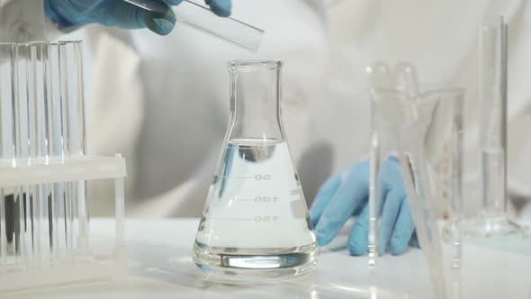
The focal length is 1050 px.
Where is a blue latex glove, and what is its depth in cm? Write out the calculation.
Location: (355, 203)
Edges: (313, 203), (410, 213)
Apparent size = √((410 - 313)² + (213 - 203)²) = 98 px
Actual size ≈ 7.6 cm
Depth = focal length · actual size / apparent size = 1050 · 7.6 / 98 = 81.4 cm
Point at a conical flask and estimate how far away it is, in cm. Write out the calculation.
Location: (255, 188)
Edges: (255, 60), (255, 278)
Apparent size = 278 - 60 = 218 px
Actual size ≈ 14.6 cm
Depth = focal length · actual size / apparent size = 1050 · 14.6 / 218 = 70.3 cm
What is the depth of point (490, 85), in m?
0.96
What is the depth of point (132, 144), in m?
1.19
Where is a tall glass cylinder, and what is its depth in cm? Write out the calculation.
Location: (493, 134)
Edges: (493, 21), (493, 235)
Apparent size = 235 - 21 = 214 px
Actual size ≈ 19.4 cm
Depth = focal length · actual size / apparent size = 1050 · 19.4 / 214 = 95.2 cm
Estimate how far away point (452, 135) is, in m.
0.63
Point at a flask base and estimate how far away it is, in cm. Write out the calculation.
Location: (255, 262)
Edges: (194, 262), (316, 262)
Apparent size = 316 - 194 = 122 px
Actual size ≈ 8.0 cm
Depth = focal length · actual size / apparent size = 1050 · 8.0 / 122 = 68.9 cm
